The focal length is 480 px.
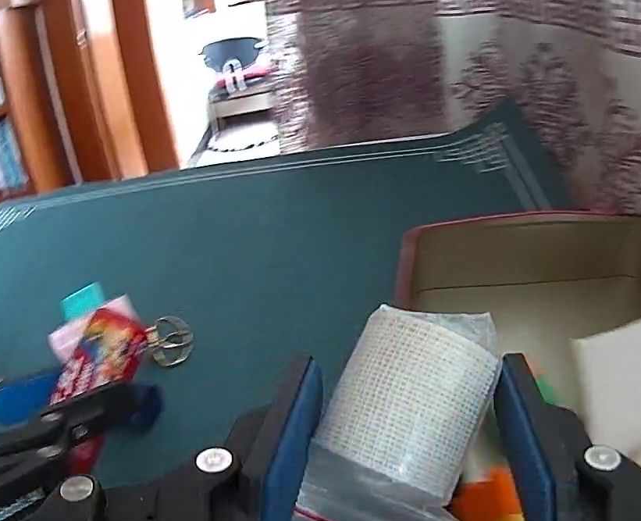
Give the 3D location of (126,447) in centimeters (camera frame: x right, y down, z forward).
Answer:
(-12.8, 11.7, 27.4)

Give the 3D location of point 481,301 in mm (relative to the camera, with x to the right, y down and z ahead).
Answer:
(111, 29, 319)

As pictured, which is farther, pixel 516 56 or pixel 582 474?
pixel 516 56

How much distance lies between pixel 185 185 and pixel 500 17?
0.408 m

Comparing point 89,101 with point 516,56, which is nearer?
point 516,56

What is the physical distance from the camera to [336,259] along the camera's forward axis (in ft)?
1.296

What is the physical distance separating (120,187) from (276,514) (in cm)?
59.7

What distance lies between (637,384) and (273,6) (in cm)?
52.2

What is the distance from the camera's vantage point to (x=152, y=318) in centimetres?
37.2

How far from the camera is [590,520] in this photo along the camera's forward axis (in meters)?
0.060

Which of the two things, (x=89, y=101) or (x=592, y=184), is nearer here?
(x=592, y=184)

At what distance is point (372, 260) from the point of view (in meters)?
0.387

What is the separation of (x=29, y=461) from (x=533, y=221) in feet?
1.011

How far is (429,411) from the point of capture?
100 millimetres

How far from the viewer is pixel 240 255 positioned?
0.423 m

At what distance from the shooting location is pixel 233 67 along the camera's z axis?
9.667 feet

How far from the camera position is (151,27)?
2.198 meters
